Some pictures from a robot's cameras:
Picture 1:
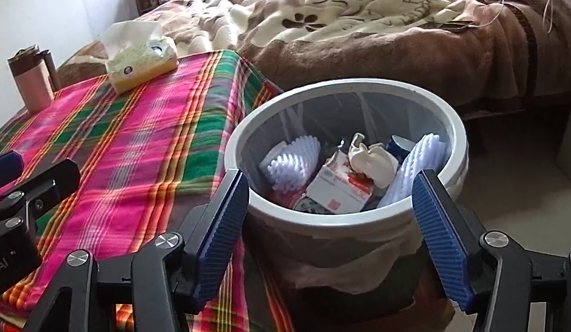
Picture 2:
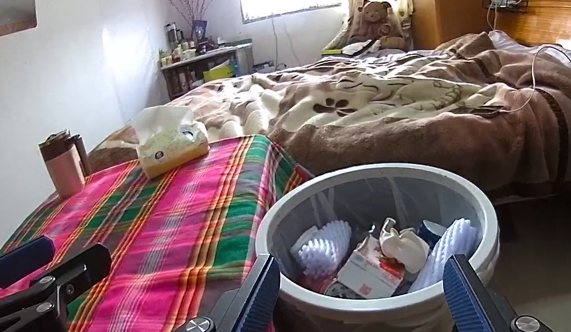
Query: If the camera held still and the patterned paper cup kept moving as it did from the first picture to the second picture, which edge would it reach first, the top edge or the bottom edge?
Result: the bottom edge
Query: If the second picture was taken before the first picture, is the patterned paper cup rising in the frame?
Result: yes
